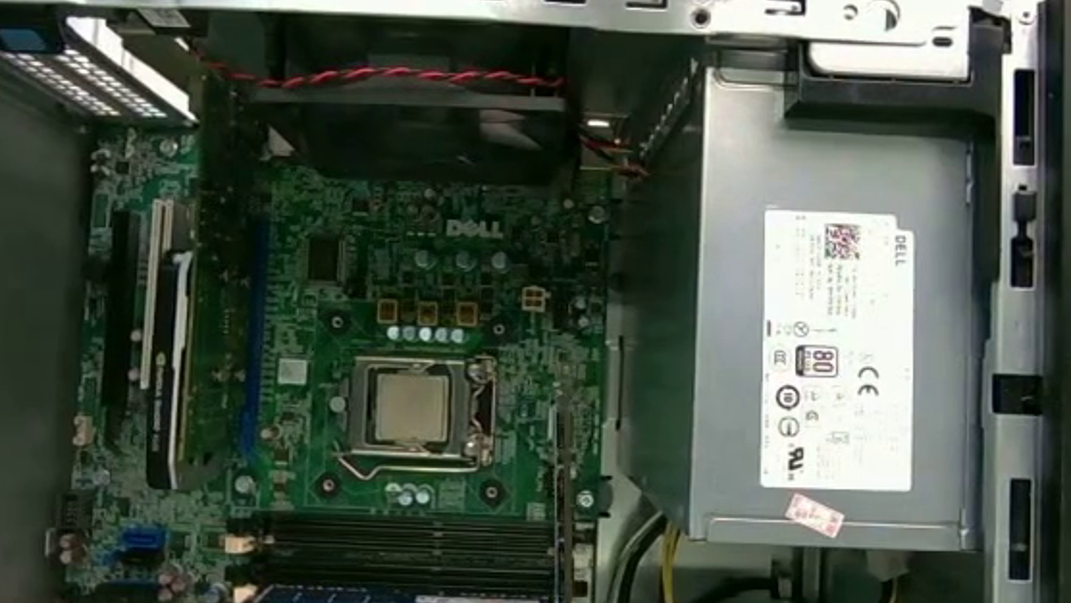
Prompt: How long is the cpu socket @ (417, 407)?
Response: 6.6 cm.

